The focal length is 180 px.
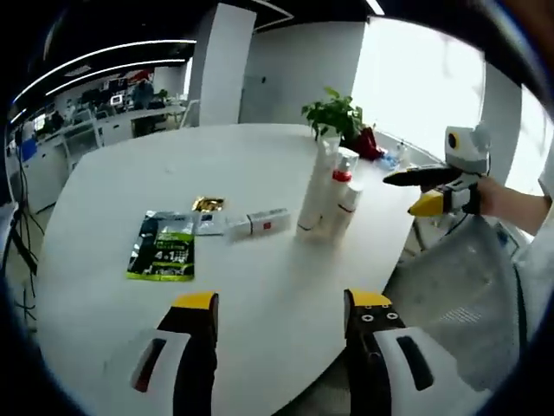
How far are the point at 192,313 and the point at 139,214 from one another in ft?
1.116

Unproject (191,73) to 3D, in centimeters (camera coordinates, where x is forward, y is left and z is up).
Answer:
(213.7, 145.6, 220.8)

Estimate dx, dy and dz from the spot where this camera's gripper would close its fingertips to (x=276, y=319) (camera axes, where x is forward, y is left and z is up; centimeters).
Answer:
(8.0, 0.2, -9.2)

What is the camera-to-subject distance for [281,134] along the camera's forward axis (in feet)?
3.506

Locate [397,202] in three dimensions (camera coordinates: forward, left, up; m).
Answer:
(0.567, -0.426, 0.020)

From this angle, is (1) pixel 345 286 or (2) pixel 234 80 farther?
(2) pixel 234 80

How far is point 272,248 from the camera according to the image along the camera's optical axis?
0.308m

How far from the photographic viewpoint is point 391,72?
5.022 ft

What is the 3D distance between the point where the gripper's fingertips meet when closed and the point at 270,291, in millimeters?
133

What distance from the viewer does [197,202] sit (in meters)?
0.371

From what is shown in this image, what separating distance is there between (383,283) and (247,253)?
0.809ft

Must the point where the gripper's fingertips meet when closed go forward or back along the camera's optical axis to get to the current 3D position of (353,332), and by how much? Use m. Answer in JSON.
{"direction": "back", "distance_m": 0.059}

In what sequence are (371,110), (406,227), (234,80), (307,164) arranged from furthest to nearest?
(234,80) > (371,110) > (307,164) > (406,227)

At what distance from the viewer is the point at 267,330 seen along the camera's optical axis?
7.46 inches

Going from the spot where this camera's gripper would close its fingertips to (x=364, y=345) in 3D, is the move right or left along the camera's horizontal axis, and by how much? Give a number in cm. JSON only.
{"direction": "right", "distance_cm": 3.6}

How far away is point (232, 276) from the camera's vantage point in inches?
9.78

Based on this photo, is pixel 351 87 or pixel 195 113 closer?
pixel 351 87

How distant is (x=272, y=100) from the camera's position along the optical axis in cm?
291.9

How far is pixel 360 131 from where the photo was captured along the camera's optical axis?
0.956 meters

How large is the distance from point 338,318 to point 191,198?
370 millimetres

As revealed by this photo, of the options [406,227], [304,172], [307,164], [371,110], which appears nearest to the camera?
[406,227]

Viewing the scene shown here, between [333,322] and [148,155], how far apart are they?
30.02 inches

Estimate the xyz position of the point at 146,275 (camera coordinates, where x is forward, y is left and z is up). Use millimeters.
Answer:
(206, 199, -100)

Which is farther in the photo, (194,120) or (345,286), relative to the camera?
(194,120)

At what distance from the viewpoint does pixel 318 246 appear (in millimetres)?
330

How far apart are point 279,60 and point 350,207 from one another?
343.7cm

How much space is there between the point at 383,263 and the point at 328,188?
0.630 ft
